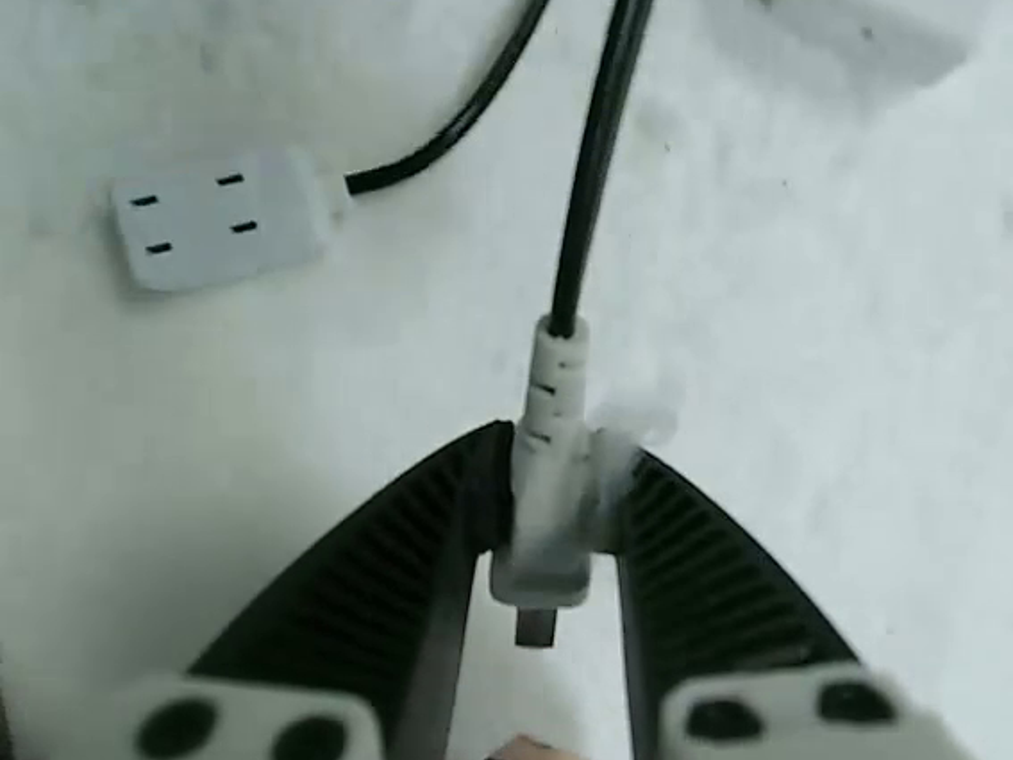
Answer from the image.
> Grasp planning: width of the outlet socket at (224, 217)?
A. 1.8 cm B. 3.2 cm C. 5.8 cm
B. 3.2 cm
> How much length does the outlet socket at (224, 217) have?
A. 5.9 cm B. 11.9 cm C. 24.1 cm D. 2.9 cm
A. 5.9 cm
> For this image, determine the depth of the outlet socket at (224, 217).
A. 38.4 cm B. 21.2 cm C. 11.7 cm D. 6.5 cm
B. 21.2 cm
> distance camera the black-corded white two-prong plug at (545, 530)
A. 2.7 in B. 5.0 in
B. 5.0 in
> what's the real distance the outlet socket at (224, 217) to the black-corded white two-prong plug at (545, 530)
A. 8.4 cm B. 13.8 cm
B. 13.8 cm
